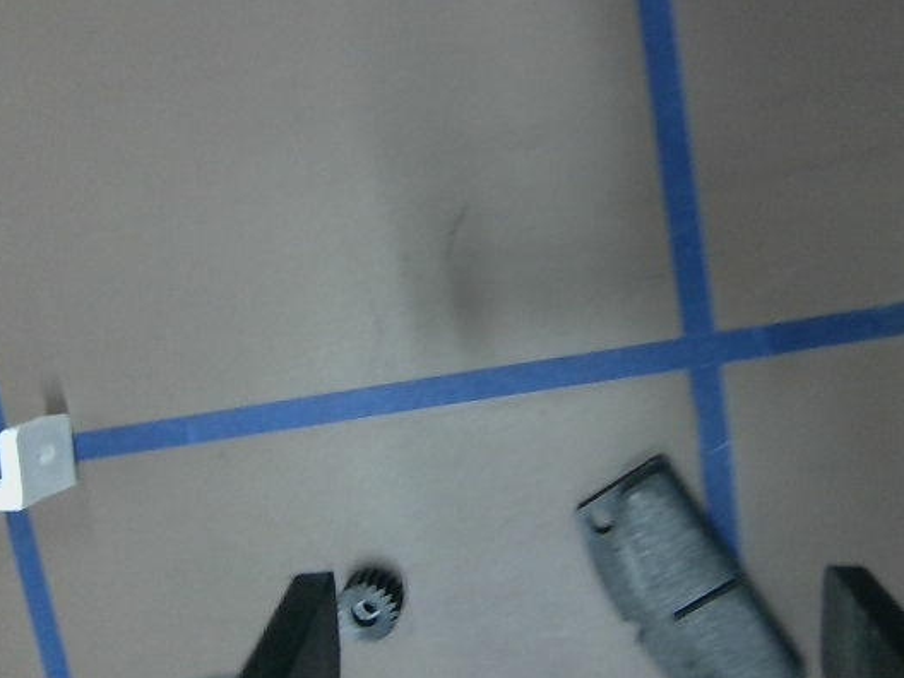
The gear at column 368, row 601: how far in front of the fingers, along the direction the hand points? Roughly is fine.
0.10 m.
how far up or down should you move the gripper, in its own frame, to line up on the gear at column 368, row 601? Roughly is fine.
Down: 0.06 m.
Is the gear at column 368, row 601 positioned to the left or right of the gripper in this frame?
Left.
